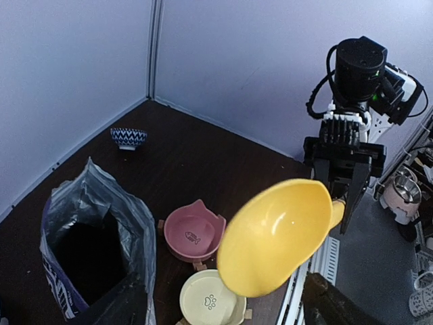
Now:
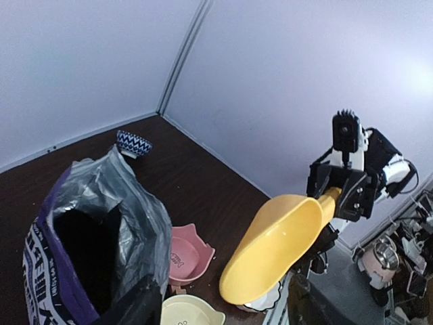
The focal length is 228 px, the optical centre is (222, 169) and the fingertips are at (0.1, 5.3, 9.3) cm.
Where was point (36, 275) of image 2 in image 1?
[58, 291]
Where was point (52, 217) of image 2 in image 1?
[47, 243]
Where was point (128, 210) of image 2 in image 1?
[118, 212]
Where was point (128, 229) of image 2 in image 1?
[124, 228]
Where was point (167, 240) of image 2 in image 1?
[151, 233]
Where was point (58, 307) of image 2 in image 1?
[77, 314]
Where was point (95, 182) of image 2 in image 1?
[85, 194]
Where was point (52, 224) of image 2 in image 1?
[47, 250]
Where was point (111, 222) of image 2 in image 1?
[111, 224]
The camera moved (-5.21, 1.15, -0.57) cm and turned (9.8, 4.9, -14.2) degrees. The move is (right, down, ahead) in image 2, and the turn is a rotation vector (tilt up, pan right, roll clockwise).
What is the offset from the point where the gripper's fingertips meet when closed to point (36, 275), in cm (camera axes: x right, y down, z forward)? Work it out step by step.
In image 1: (58, 291)
Lens distortion: too large to triangulate
Depth by eye ≈ 15.4 cm
Right of the camera ≈ -18.0 cm
Down from the camera ≈ 10.3 cm
Offset = (right, down, depth) − fingertips = (-18.0, 10.3, 15.4) − (0.1, 5.3, 9.3) = (-18.1, 5.0, 6.1) cm
Between the fingers? no
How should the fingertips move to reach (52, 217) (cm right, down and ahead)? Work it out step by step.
In image 1: (47, 243)
Lens distortion: too large to triangulate
Depth by eye ≈ 12.2 cm
Right of the camera ≈ -11.5 cm
Down from the camera ≈ 3.2 cm
Offset = (right, down, depth) − fingertips = (-11.5, 3.2, 12.2) − (0.1, 5.3, 9.3) = (-11.6, -2.1, 2.9) cm
Between the fingers? no
